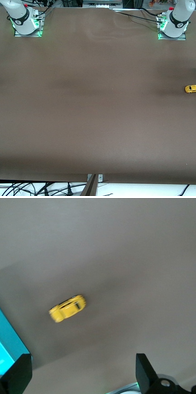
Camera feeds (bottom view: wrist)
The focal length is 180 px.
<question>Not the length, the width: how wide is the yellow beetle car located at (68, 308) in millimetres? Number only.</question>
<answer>47</answer>
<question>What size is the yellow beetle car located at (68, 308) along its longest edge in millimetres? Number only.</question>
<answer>113</answer>
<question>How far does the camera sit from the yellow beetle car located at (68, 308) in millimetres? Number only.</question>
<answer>499</answer>
